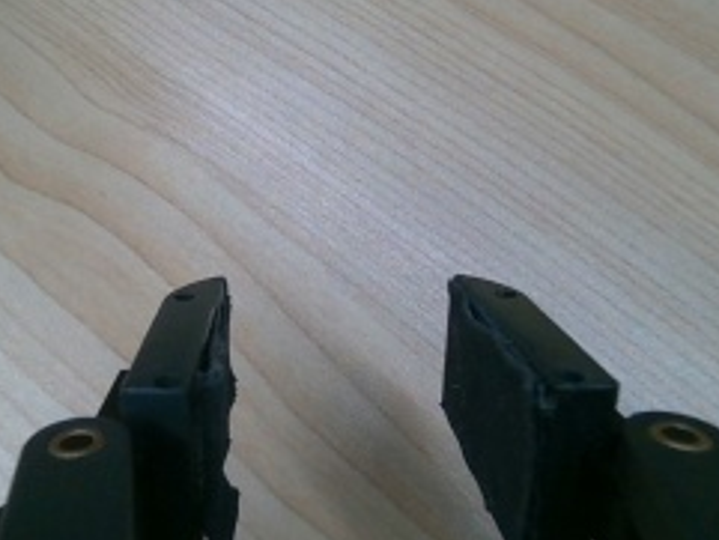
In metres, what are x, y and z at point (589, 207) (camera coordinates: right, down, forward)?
(0.050, -0.014, 0.150)

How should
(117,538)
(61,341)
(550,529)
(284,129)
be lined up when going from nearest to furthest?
(117,538)
(550,529)
(61,341)
(284,129)

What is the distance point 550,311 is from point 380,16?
0.280 ft

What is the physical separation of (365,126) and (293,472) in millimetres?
81

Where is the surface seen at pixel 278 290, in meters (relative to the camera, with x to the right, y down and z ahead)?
(-0.018, 0.004, 0.139)

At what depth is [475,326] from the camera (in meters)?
0.087

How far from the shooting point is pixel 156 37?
0.537 feet

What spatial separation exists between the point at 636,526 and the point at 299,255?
0.092 m

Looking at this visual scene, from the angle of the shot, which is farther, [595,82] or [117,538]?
[595,82]

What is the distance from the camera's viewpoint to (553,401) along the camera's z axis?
2.74 inches

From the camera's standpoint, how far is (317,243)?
0.144 m

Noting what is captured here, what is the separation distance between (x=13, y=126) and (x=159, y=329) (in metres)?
0.104

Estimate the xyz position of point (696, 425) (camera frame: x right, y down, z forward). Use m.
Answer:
(0.035, 0.016, 0.071)

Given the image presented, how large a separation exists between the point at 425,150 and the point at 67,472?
0.375 feet

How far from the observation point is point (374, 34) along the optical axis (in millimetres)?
165

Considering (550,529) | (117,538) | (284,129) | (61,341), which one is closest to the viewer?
(117,538)

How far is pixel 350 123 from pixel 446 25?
37mm

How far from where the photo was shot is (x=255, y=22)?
166 millimetres

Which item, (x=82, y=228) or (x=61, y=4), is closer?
(x=82, y=228)

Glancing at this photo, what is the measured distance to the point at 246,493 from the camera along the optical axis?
123 millimetres

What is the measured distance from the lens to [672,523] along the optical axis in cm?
5.8

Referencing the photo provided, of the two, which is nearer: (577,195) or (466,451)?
(466,451)

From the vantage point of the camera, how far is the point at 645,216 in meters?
0.149
